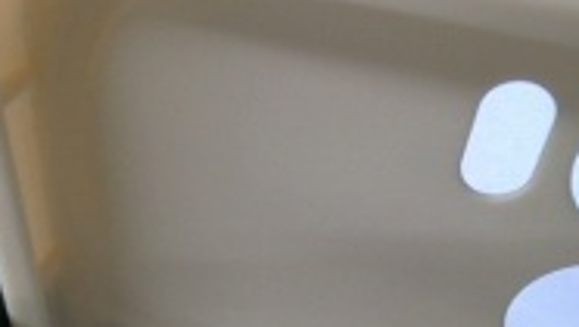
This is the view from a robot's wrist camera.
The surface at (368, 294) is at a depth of 2.9 inches.
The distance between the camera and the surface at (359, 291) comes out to 2.9 inches.
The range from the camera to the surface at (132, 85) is 2.6 inches.
